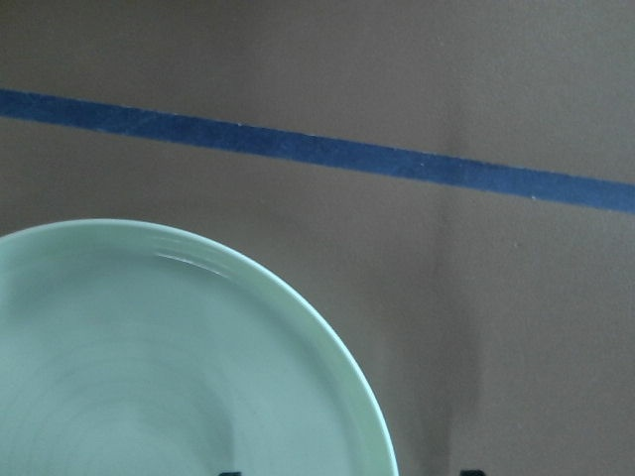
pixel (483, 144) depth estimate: 157 mm.
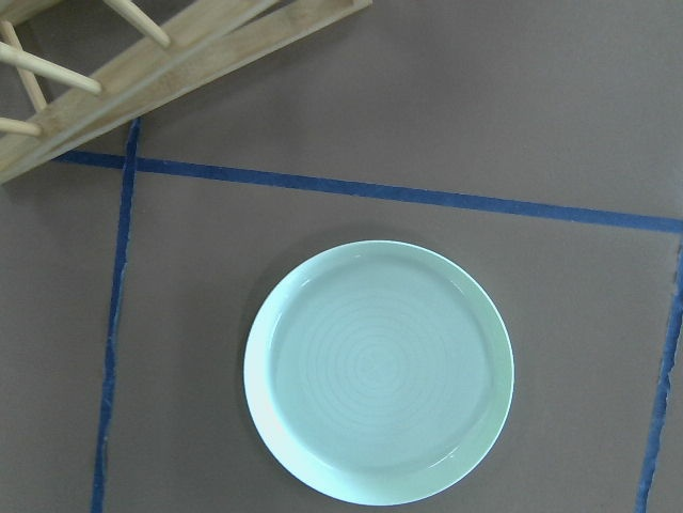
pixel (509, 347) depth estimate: 348 mm.
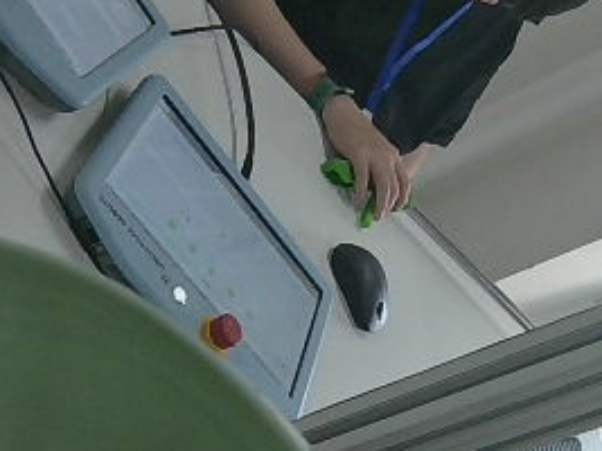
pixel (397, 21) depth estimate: 1507 mm.
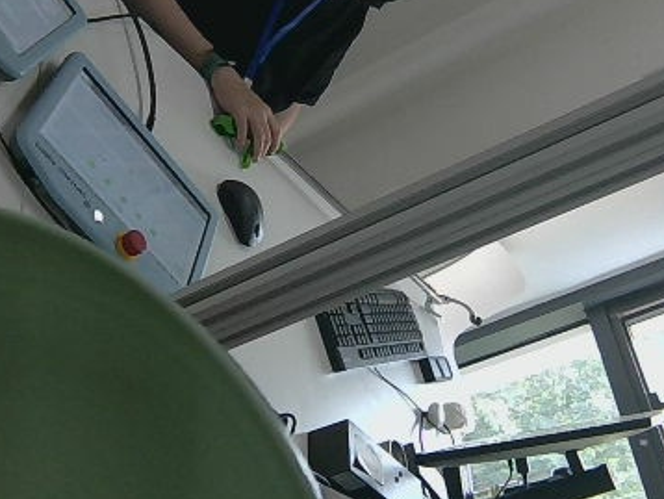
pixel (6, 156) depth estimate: 904 mm.
